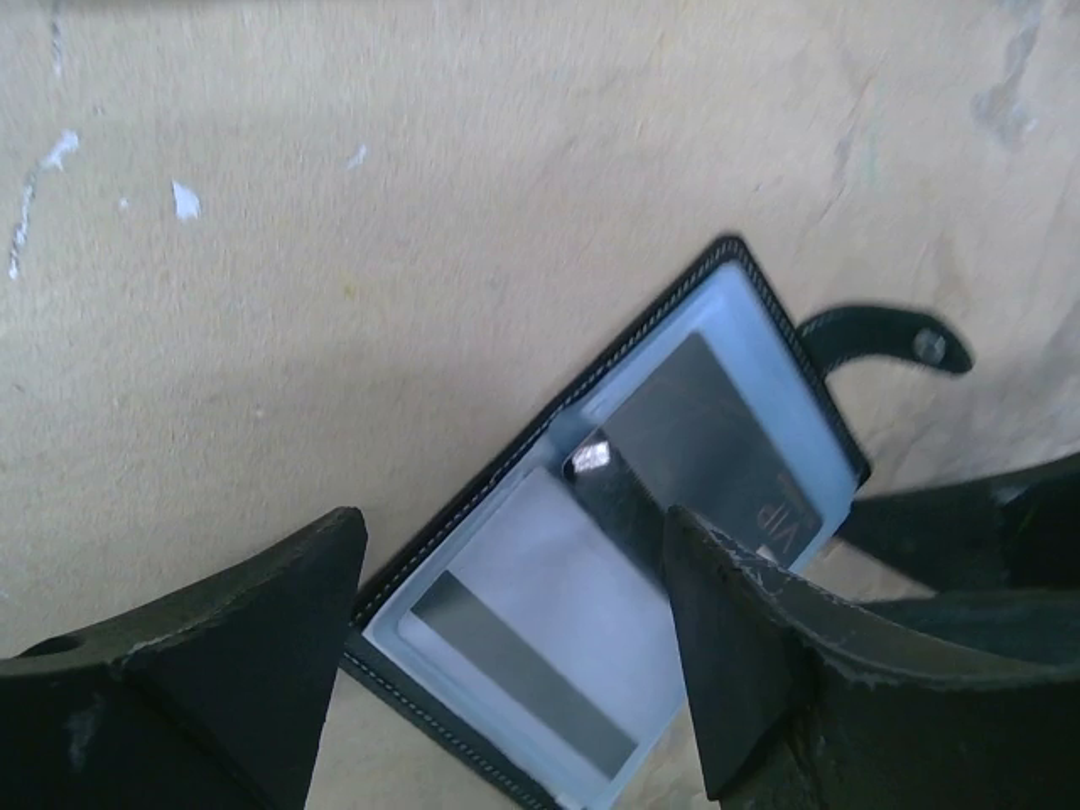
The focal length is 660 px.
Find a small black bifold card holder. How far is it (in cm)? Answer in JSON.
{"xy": [515, 631], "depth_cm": 17.2}
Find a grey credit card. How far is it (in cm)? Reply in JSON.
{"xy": [696, 448], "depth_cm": 18.6}
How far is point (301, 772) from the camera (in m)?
0.11
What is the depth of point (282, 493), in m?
0.15
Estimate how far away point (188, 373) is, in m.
0.14
